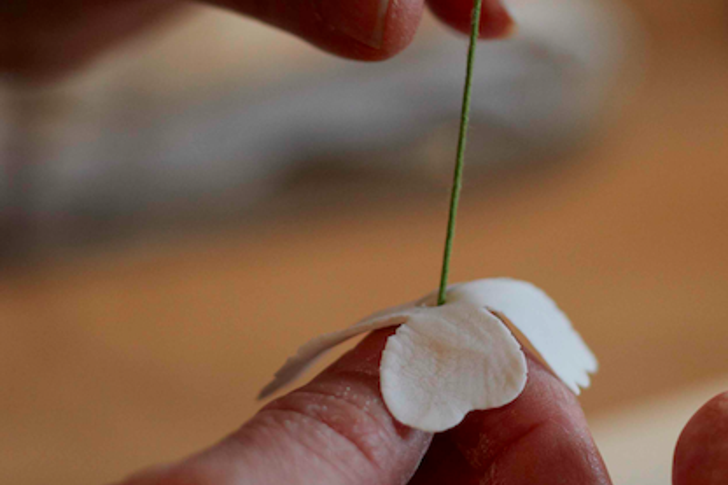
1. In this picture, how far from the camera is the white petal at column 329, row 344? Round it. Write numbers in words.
twenty-nine centimetres
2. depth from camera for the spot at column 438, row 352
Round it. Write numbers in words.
twenty-seven centimetres
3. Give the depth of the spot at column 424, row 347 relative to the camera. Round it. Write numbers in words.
twenty-seven centimetres
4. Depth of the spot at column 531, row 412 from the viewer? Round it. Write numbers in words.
twenty-eight centimetres
